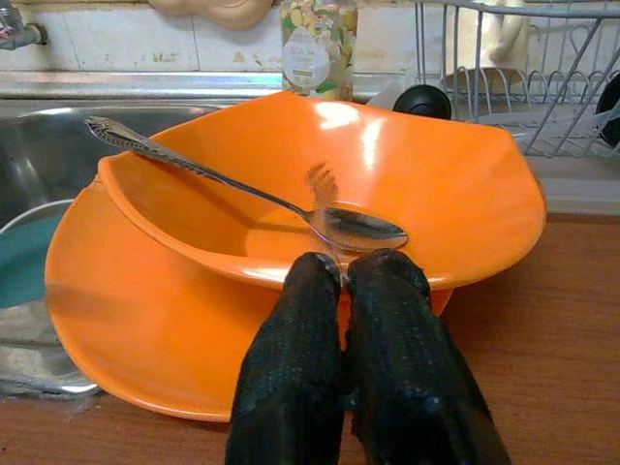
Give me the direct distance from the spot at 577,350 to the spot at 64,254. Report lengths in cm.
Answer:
25.2
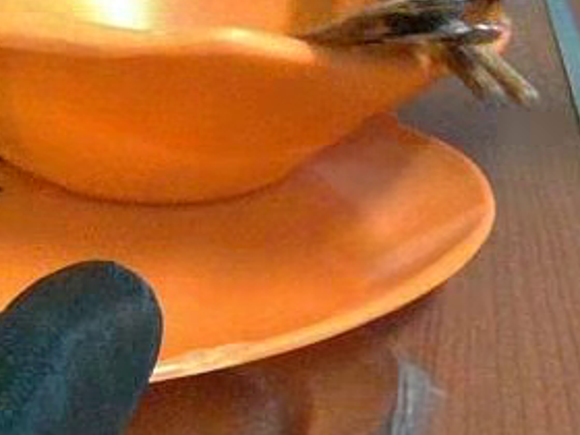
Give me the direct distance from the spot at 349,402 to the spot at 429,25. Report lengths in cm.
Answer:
8.2
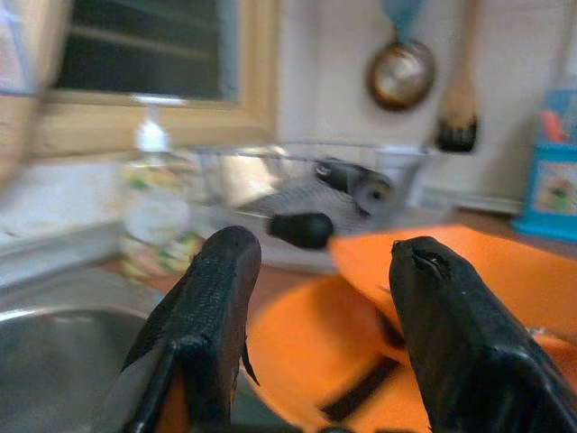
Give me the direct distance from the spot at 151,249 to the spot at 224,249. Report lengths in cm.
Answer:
32.7
